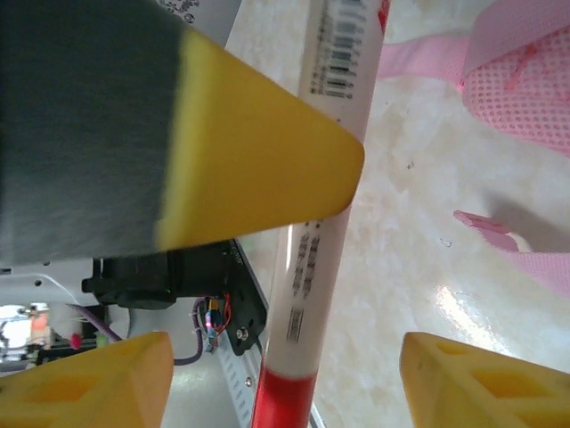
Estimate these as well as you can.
> The metal rail at pixel x=245, y=366 — how far ahead of the fingertips along the approach axis? (Unit: mm)
204 millimeters
> How far does the student bag at pixel x=525, y=79 sit from the gripper fingertips? (Unit: mm)
168 millimeters
> Robot self-check: advance 200 millimeters in gripper direction; still short of the strap at pixel x=508, y=236? (yes/no)
no
> how far should the hand go to the side and up or down to be in front of the white marker at pixel x=313, y=259
(Unit: mm)
right: 6 millimeters and up: 30 millimeters
> Based on the wrist camera, what up or down move of the end effector aligns it with the metal rail at pixel x=245, y=366? (Unit: mm)
down: 240 millimeters
